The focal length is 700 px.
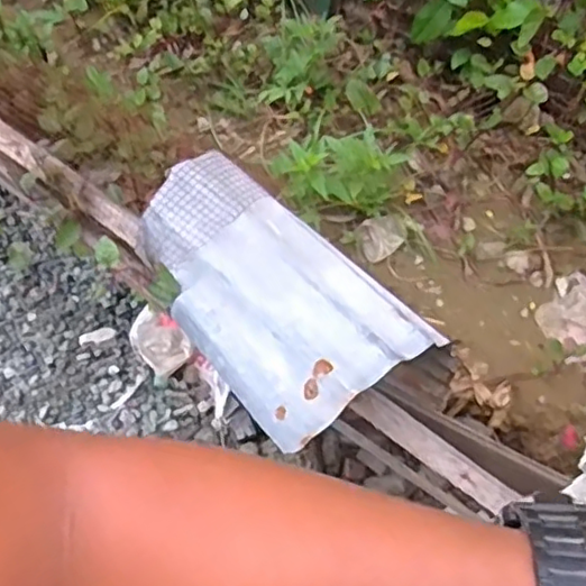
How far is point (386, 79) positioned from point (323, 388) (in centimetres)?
97.4

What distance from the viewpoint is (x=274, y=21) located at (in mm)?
1682

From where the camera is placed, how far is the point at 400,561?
25.5 cm

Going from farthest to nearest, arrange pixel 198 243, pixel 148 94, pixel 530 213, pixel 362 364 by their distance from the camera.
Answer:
pixel 148 94, pixel 530 213, pixel 198 243, pixel 362 364

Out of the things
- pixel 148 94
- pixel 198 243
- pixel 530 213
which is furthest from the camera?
pixel 148 94

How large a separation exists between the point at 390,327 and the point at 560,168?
544 millimetres

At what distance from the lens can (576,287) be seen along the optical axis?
1.39 meters

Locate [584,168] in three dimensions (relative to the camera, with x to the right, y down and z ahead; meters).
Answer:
(0.645, -0.274, 1.556)

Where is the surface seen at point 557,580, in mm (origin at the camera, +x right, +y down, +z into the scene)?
(94, 103, 249)

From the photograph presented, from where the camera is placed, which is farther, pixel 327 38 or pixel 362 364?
pixel 327 38

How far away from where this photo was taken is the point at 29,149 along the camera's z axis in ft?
3.83

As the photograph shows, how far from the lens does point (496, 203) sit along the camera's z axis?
1.49 m

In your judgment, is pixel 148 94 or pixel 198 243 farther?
pixel 148 94

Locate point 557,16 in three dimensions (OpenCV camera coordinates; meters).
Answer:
(0.450, -0.471, 1.198)

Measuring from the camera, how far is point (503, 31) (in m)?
1.44

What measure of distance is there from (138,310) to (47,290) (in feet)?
0.74

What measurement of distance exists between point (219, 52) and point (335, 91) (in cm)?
32.5

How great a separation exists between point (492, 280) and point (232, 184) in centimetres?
59.7

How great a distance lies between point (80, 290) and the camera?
1607 millimetres

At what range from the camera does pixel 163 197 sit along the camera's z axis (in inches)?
42.82

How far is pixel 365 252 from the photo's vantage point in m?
1.45

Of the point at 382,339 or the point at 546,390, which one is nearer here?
the point at 382,339

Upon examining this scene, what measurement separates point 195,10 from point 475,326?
3.372 ft
